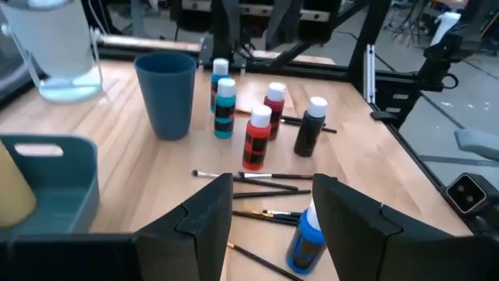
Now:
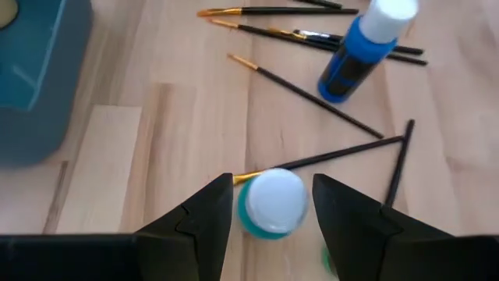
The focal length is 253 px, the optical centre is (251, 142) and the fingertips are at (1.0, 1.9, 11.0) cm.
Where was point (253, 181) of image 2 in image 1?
out of view
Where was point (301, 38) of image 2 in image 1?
[269, 217]
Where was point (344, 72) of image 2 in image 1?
[303, 251]
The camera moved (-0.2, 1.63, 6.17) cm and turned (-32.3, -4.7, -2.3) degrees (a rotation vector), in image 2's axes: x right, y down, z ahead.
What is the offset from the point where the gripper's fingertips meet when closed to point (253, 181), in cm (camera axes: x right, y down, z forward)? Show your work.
Match in image 1: out of view, so can't triangulate
Depth: about 11.7 cm
Right of the camera = (x - centre x) * depth / focal length = (253 - 251) * 11.7 / 253 = 0.1 cm
Down from the camera = (y - centre y) * depth / focal length = (181 - 142) * 11.7 / 253 = 1.8 cm
From the fingertips = (right, down, depth) - fingertips = (0.1, 1.8, 11.7) - (1.0, 1.9, 11.0) = (-0.9, -0.1, 0.7) cm
Between the fingers? maybe
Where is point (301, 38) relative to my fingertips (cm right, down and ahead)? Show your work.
Match in image 1: (269, 217)
Lens distortion: small
Without the rotation = (269, 217) rotated by (32.3, 4.7, 2.3) degrees = (290, 72)
Shift in y = 72 - 38 = 34 px
Pixels from centre = 72 - 142 = -70 px
Depth = (focal length * move down - pixels from centre * move ahead) / shift = (253 * 1.63 - (-70) * 6.17) / 34 = (412.39 - (-431.9)) / 34 = 844.29 / 34 = 24.8 cm
Right of the camera = (x - centre x) * depth / focal length = (301 - 251) * 24.8 / 253 = 4.9 cm
Down from the camera = (y - centre y) * depth / focal length = (38 - 142) * 24.8 / 253 = -10.2 cm
From the fingertips = (right, down, depth) - fingertips = (4.9, -10.2, 24.8) - (1.0, 1.9, 11.0) = (3.9, -12.1, 13.8) cm
Between the fingers? no
